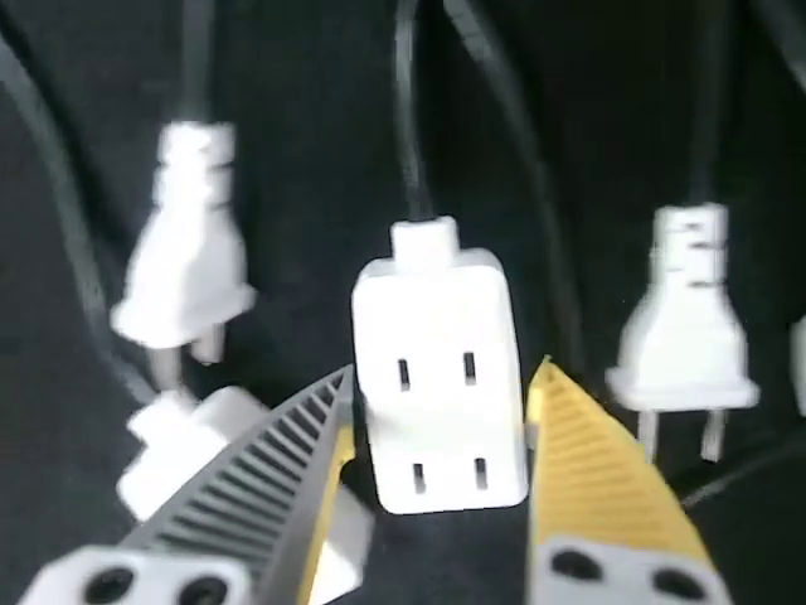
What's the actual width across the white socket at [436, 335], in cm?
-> 3.2 centimeters
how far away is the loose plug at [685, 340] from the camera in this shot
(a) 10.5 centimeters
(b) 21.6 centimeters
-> (a)
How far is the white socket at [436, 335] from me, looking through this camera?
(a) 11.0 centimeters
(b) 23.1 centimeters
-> (a)
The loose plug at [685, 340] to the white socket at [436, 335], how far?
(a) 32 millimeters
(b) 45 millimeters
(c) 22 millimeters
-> (b)
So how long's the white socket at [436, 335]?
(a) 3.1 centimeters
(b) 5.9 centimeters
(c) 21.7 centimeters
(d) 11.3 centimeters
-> (b)
